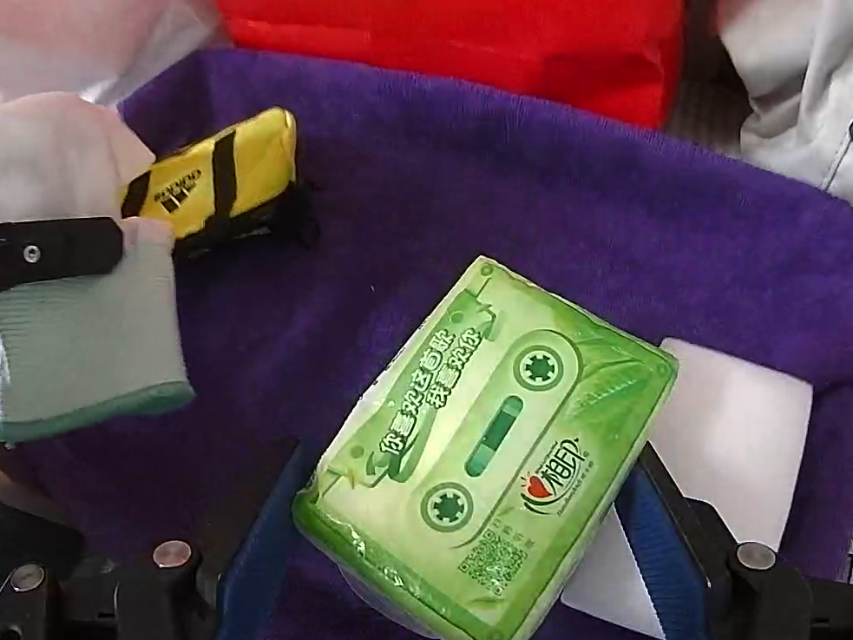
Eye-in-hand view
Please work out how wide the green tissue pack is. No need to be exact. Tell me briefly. I'd say 2 inches.
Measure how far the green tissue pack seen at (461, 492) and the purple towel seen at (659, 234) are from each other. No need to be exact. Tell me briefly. 5 inches
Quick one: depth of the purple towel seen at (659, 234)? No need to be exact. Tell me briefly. Roughly 7 inches from the viewpoint.
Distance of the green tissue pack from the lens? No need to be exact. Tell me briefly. Looks like 4 inches.
